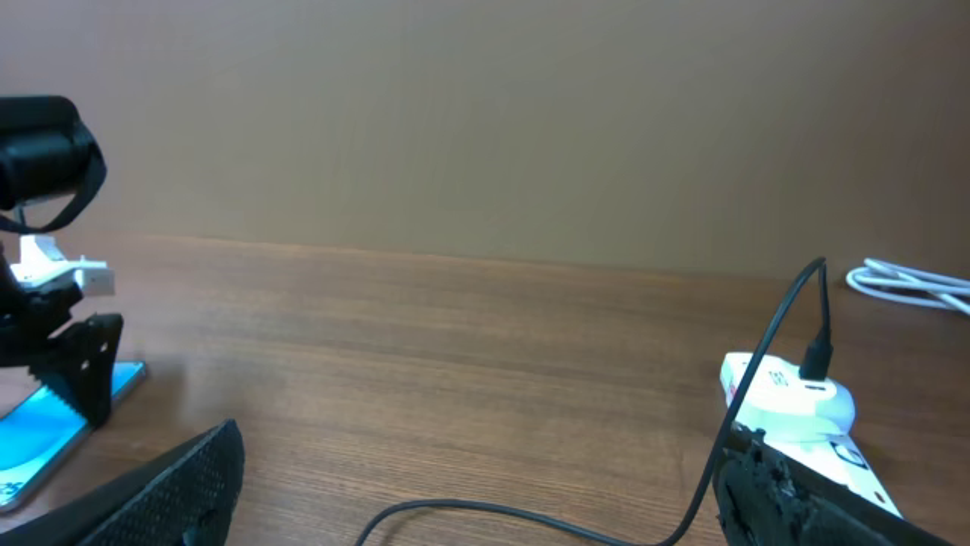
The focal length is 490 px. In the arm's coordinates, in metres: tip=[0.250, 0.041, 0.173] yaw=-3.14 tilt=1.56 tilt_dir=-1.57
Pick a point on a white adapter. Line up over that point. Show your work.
White adapter: at (804, 410)
Spot straight below the gripper: below the image
Error right in the image: about 0.201 m
Error up in the image: about 0.171 m
Image right, in the arm's axes = (cos(yaw), sin(yaw)) = (cos(-3.14), sin(-3.14)) = (-1.000, -0.002)
Image up, in the arm's axes = (-sin(yaw), cos(yaw)) = (0.002, -1.000)
Move = error right * image right + error up * image up = 0.201 * (-1.000, -0.002) + 0.171 * (0.002, -1.000) = (-0.201, -0.171) m
Target = tip + move = (0.250, 0.041) + (-0.201, -0.171) = (0.049, -0.130) m
Distance to move = sqrt((-0.201)^2 + (-0.171)^2) = 0.264 m
Lined up to begin with (within 0.02 m)? 0.264 >= 0.02, so no
